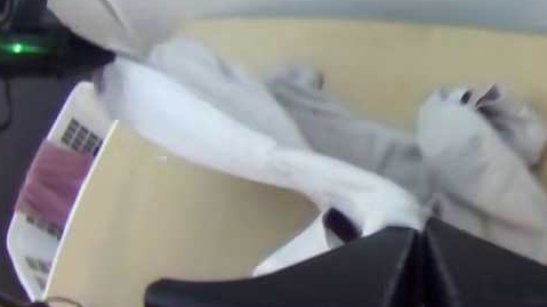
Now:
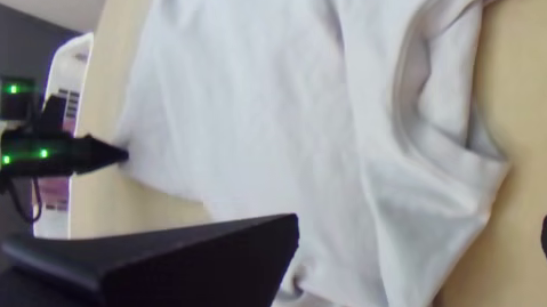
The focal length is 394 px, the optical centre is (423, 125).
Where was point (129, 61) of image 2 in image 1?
[164, 156]
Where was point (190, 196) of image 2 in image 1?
out of view
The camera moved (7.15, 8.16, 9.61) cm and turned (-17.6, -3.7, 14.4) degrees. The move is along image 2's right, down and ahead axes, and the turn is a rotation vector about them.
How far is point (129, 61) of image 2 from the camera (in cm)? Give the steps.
In image 1: (164, 156)
Lens distortion: too large to triangulate
Depth ≈ 48.1 cm
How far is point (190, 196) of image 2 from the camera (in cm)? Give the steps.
In image 1: out of view, so can't triangulate
Depth ≈ 37.0 cm
